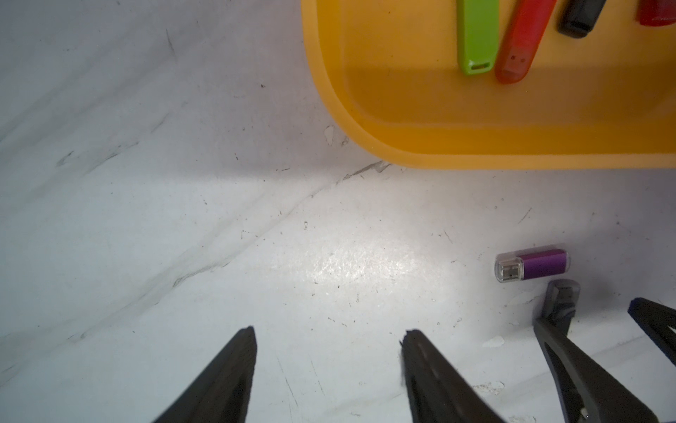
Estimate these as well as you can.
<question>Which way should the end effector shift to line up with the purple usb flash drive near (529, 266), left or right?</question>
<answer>Right.</answer>
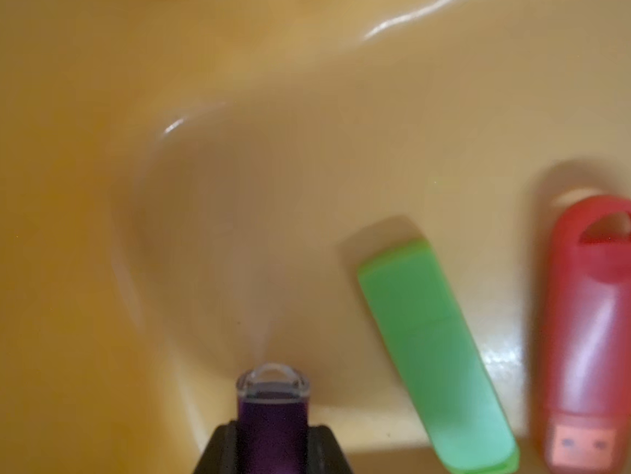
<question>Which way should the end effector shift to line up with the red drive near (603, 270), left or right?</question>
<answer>Right.</answer>
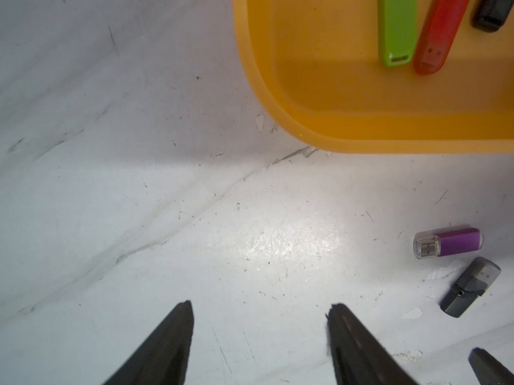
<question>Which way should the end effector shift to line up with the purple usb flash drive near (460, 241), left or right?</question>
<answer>Right.</answer>
